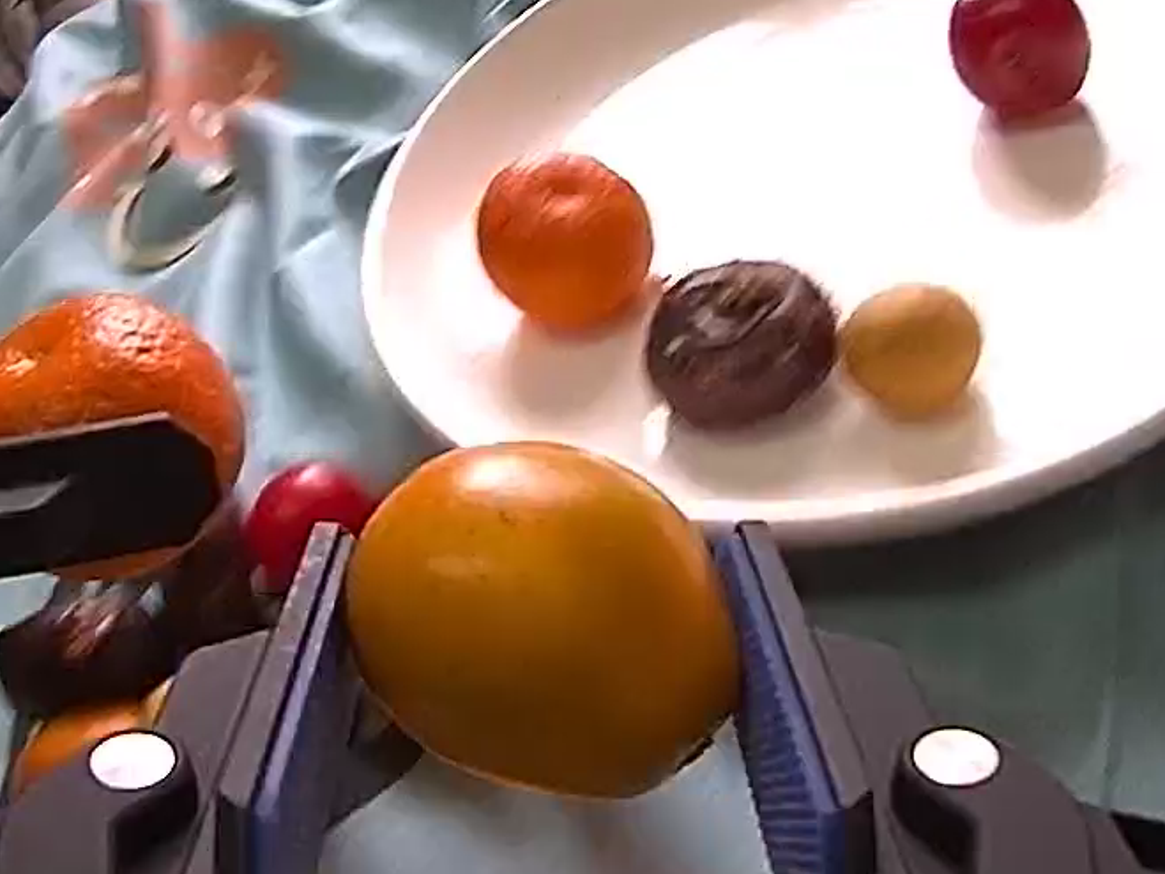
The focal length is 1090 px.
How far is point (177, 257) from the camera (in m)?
0.414
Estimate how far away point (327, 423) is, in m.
0.280
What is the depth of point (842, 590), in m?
0.191
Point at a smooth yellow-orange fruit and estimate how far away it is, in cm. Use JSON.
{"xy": [538, 613], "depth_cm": 9.7}
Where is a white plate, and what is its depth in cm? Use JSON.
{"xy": [753, 62], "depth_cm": 33.2}
